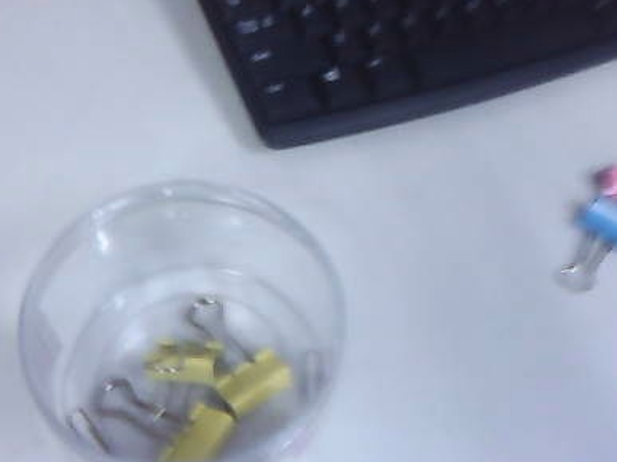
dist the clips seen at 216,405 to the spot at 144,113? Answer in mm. 145 mm.
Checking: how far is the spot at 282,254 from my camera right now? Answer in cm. 31.4 cm.
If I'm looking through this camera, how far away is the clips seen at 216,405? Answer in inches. 10.9 in.
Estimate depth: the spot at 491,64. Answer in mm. 359 mm.
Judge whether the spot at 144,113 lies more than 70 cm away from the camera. No.
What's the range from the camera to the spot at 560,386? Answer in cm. 29.4 cm.
